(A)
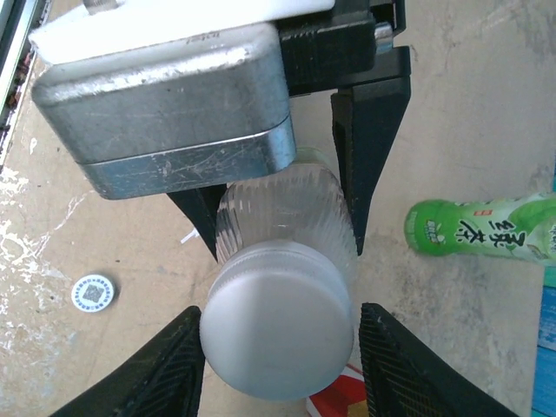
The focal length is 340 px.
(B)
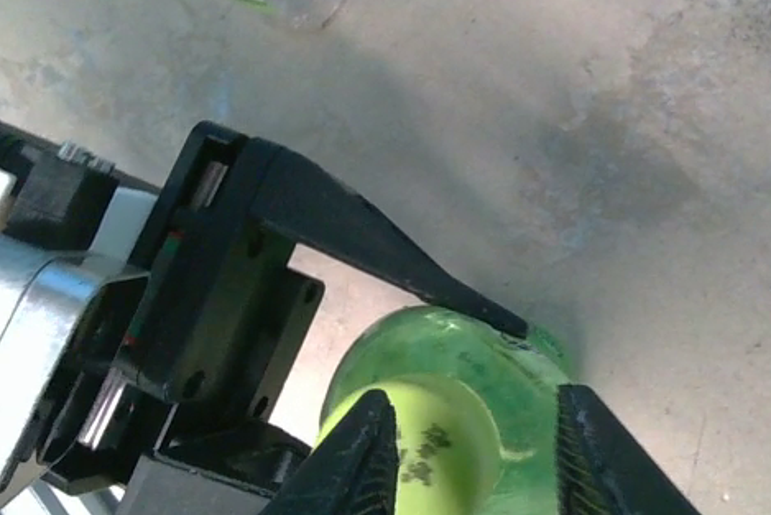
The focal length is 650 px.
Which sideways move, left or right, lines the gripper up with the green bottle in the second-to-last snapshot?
right
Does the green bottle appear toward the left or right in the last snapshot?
right
